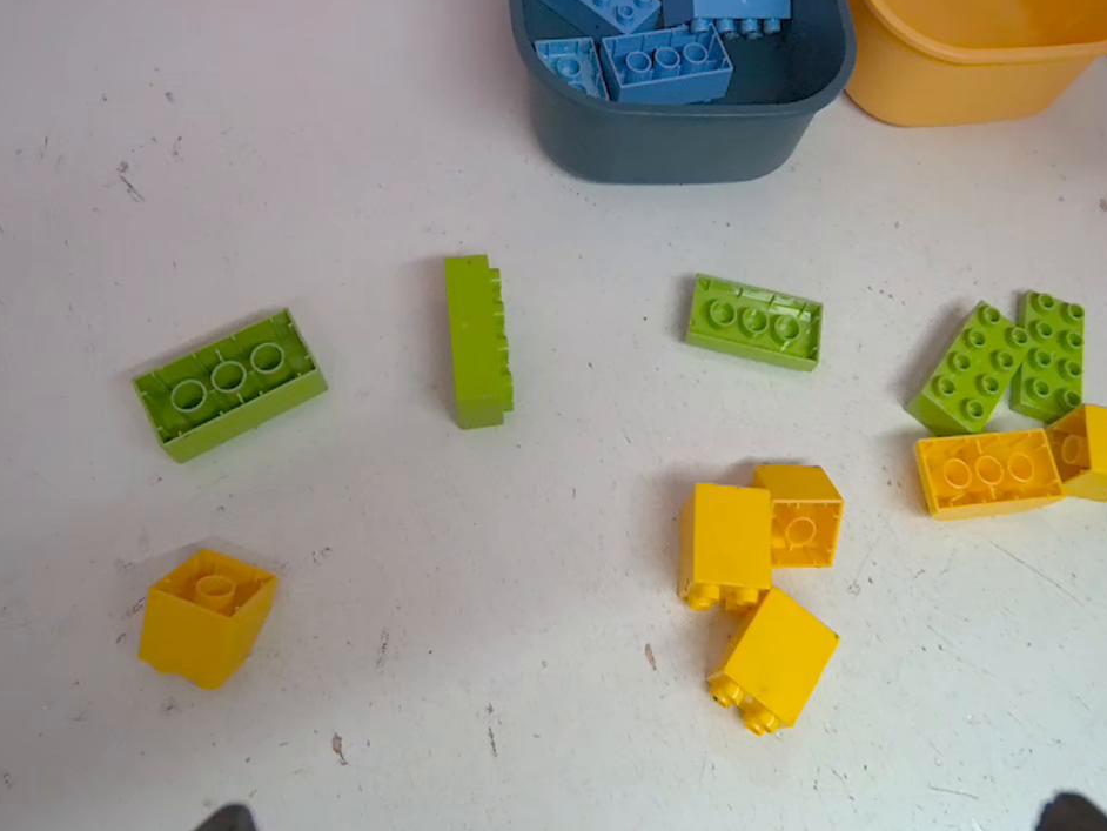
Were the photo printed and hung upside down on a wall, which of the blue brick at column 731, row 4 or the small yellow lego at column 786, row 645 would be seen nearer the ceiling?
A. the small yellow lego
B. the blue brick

A.

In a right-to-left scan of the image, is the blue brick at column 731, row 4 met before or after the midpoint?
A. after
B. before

B.

